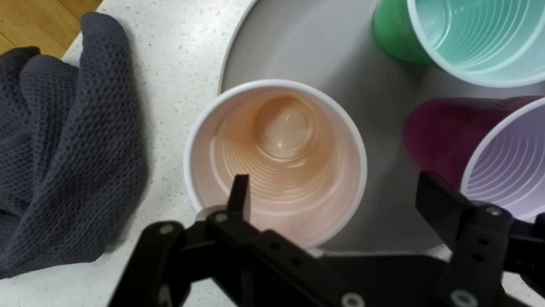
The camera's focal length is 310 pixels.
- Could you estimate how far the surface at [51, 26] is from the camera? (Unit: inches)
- 42.4 in
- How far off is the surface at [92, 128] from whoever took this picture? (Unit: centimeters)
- 22.8 cm
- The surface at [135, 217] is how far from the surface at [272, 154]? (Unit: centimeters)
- 15.5 cm
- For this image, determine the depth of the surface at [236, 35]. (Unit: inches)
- 9.4 in
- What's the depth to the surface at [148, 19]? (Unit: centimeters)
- 25.3 cm
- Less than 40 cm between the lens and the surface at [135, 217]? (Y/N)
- Y
